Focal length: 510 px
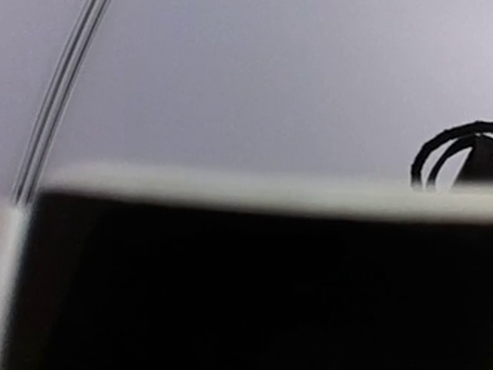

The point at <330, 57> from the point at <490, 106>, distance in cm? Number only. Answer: 26.3
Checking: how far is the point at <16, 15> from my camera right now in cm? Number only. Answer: 71.3
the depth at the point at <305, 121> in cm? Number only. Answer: 78.8
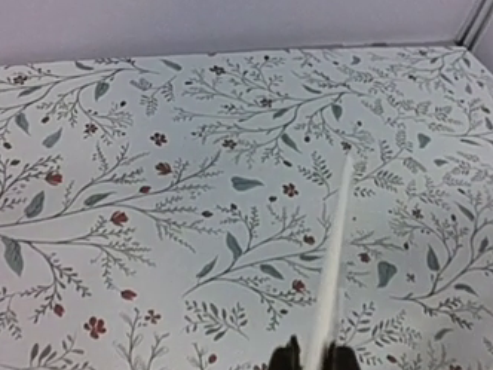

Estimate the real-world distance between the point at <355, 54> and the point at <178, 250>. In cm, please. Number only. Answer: 43.2
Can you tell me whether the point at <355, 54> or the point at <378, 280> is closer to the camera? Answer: point at <378, 280>
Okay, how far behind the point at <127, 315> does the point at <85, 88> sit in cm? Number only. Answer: 15.0
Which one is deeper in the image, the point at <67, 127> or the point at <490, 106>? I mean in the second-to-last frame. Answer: point at <67, 127>
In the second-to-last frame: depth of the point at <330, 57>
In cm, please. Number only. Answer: 76.4
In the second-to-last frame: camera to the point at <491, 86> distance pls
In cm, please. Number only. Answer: 69.7
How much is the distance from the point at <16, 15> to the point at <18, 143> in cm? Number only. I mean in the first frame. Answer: 25.6
